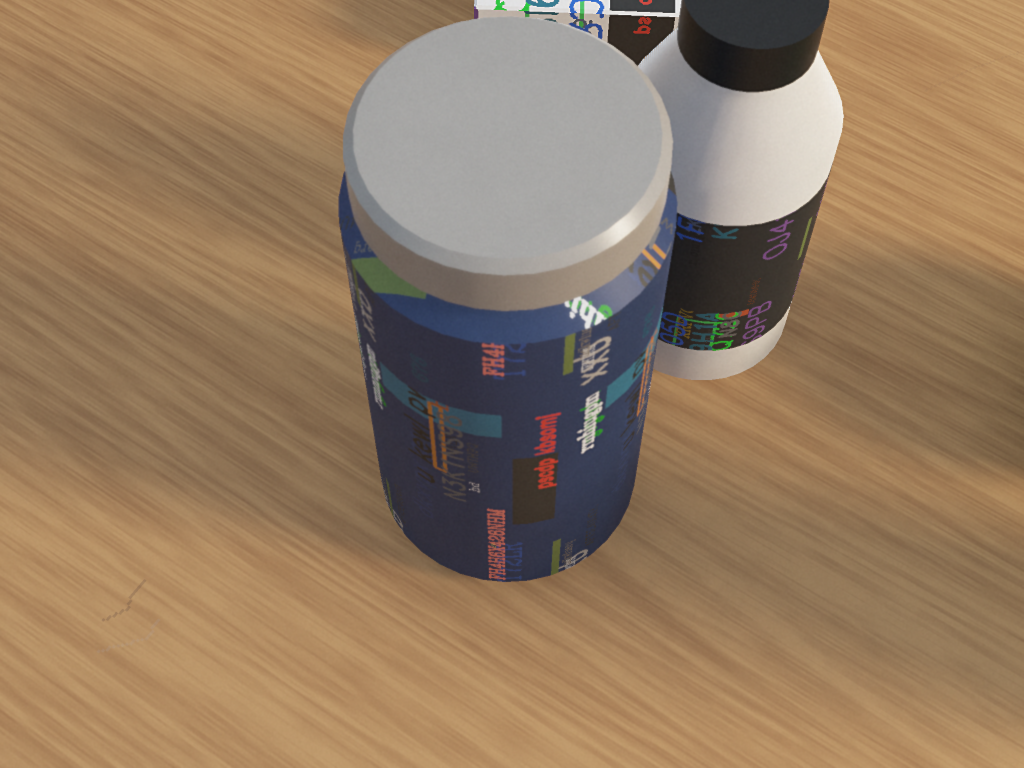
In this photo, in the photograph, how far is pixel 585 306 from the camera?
268 millimetres

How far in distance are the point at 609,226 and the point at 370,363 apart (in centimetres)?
7.0

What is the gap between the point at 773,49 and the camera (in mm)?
302

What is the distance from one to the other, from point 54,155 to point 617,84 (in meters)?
0.222

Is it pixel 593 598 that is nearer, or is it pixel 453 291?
pixel 453 291

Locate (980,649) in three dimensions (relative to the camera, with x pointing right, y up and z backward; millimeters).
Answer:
(112, -63, -359)

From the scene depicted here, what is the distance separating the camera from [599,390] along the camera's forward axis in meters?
0.293

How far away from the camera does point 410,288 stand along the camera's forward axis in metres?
0.269

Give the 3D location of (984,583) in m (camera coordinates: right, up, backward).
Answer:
(0.115, -0.049, -0.368)

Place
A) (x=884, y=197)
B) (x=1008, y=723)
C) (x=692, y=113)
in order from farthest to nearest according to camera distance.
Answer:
(x=884, y=197), (x=1008, y=723), (x=692, y=113)

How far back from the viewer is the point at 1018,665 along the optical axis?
357mm

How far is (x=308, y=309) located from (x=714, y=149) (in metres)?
0.133

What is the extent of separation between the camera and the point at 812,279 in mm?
412

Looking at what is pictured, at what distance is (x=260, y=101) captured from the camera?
17.48 inches

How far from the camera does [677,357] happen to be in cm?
38.8

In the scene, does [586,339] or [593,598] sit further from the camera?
[593,598]

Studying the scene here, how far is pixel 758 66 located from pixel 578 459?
0.290 ft
